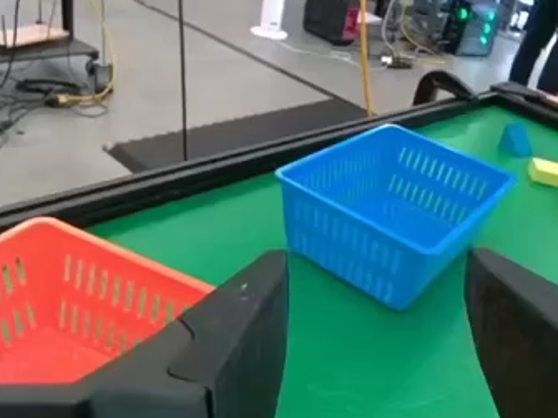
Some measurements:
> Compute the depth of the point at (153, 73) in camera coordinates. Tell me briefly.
From where the picture was taken, the point at (153, 73) is about 314.2 cm away.
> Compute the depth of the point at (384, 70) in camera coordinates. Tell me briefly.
From where the picture was taken, the point at (384, 70) is about 388.8 cm away.
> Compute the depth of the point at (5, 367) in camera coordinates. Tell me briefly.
From where the picture was taken, the point at (5, 367) is about 26.0 cm away.
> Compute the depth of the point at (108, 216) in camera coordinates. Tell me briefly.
From where the picture was taken, the point at (108, 216) is about 37.1 cm away.
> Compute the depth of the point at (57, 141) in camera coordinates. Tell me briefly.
From where the picture was taken, the point at (57, 141) is about 228.9 cm away.
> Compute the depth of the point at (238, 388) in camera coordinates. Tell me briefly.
From where the picture was taken, the point at (238, 388) is about 7.2 cm away.
